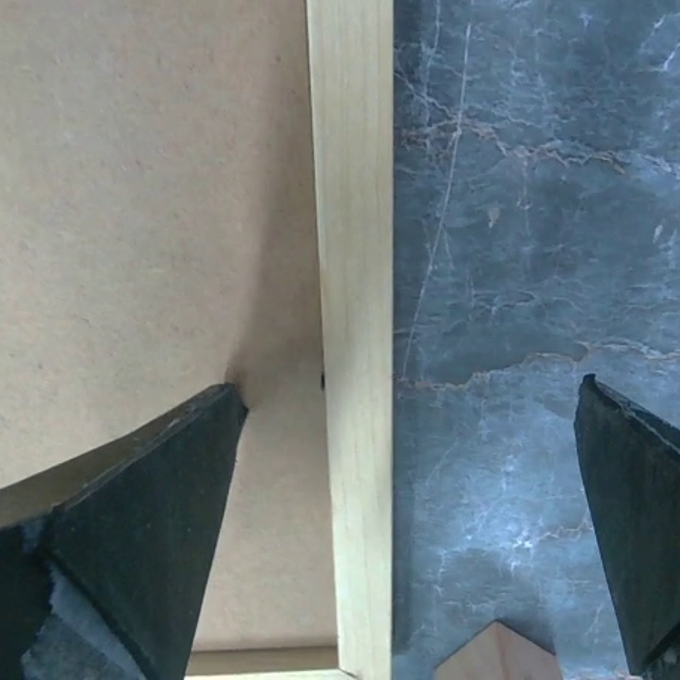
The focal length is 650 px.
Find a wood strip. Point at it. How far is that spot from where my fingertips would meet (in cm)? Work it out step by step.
Where the fingertips would meet: at (405, 396), depth ≈ 15.0 cm
Wood strip: at (351, 328), depth ≈ 14.4 cm
Forward = object depth − fingertip depth = 14.4 − 15.0 = -0.6 cm
Right of the fingertips ≈ -1.2 cm
Down from the fingertips ≈ -1.6 cm
Distance = √(forward² + right² + down²) = √((-0.6)² + (-1.2)² + (-1.6)²) = 2.1 cm
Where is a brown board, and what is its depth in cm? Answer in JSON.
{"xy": [53, 265], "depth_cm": 13.9}
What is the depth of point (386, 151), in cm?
13.0
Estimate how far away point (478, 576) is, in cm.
19.4
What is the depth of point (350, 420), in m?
0.153
